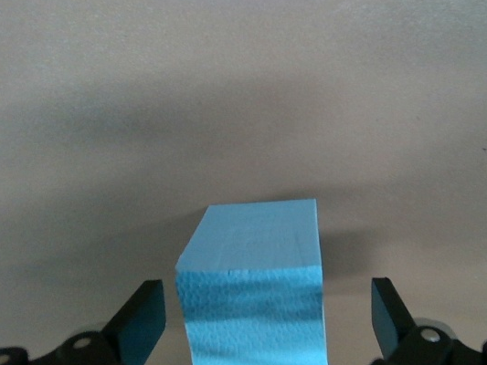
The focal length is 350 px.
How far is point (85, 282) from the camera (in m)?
0.203
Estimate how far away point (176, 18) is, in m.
0.161
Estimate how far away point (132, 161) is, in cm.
18.1
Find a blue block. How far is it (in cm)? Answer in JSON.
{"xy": [249, 265], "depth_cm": 12.8}
